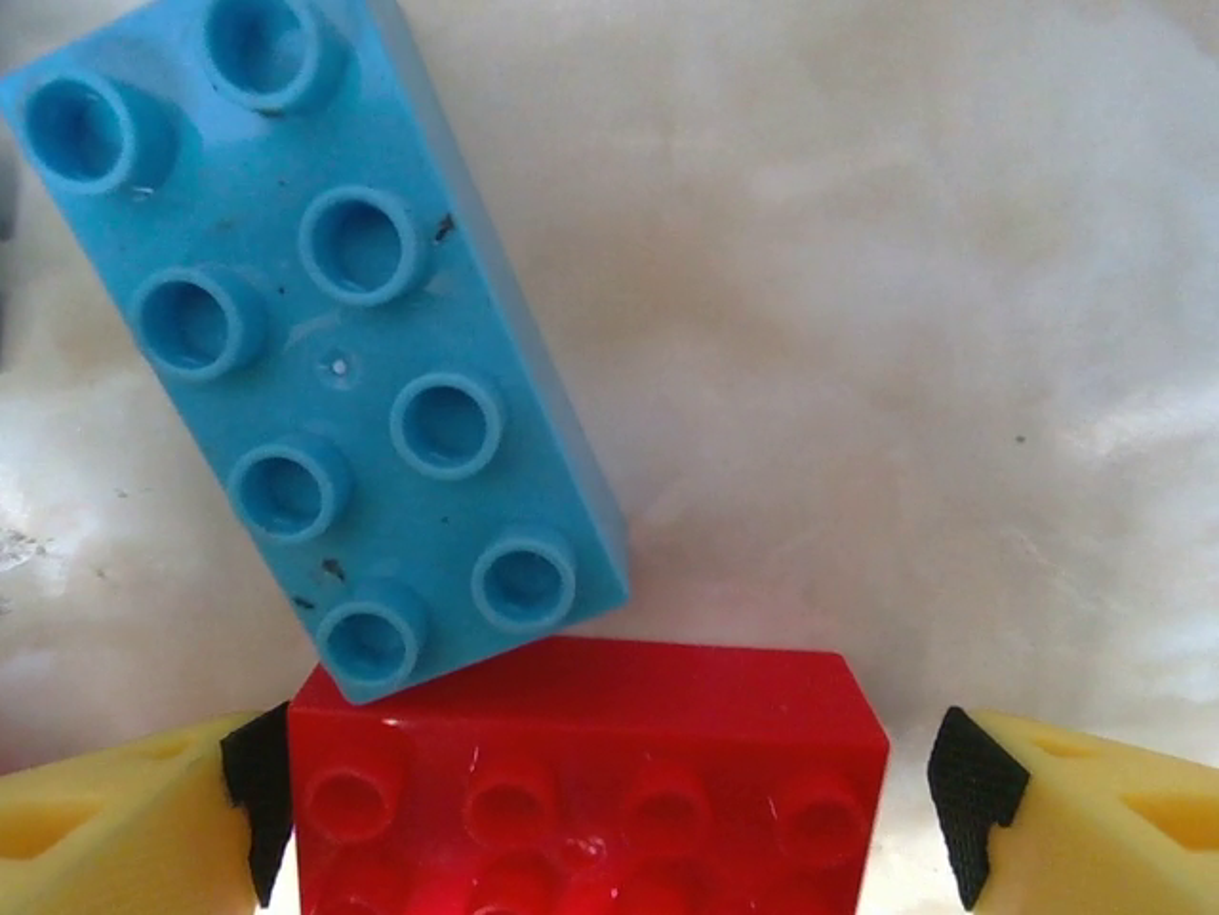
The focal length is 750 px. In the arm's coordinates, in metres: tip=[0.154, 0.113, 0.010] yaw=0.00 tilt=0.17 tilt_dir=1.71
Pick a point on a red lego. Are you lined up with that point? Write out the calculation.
Red lego: at (591, 734)
Spot straight below the gripper: (614, 748)
Offset right in the picture ≈ -0.002 m
Offset up in the picture ≈ 0.012 m
Picture right, in the arm's axes = (cos(yaw), sin(yaw)) = (cos(0.00), sin(0.00)) = (1.000, 0.000)
Picture up, in the arm's axes = (-sin(yaw), cos(yaw)) = (0.000, 1.000)
Move = offset right × picture right + offset up × picture up = -0.002 × (1.000, 0.000) + 0.012 × (0.000, 1.000) = (-0.002, 0.012) m
Target = tip + move = (0.154, 0.113) + (-0.002, 0.012) = (0.152, 0.125) m
Length of the move = √((-0.002)² + 0.012²) = 0.012 m
Lined up (within 0.02 m)? 0.012 < 0.02, so yes
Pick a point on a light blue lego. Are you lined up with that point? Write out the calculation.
Light blue lego: at (324, 344)
Spot straight below the gripper: (614, 748)
Offset right in the picture ≈ -0.025 m
Offset up in the picture ≈ 0.052 m
Picture right, in the arm's axes = (cos(yaw), sin(yaw)) = (cos(0.00), sin(0.00)) = (1.000, 0.000)
Picture up, in the arm's axes = (-sin(yaw), cos(yaw)) = (0.000, 1.000)
Move = offset right × picture right + offset up × picture up = -0.025 × (1.000, 0.000) + 0.052 × (0.000, 1.000) = (-0.025, 0.052) m
Target = tip + move = (0.154, 0.113) + (-0.025, 0.052) = (0.129, 0.165) m
Length of the move = √((-0.025)² + 0.052²) = 0.058 m
Lined up (within 0.02 m)? 0.058 ≥ 0.02, so no
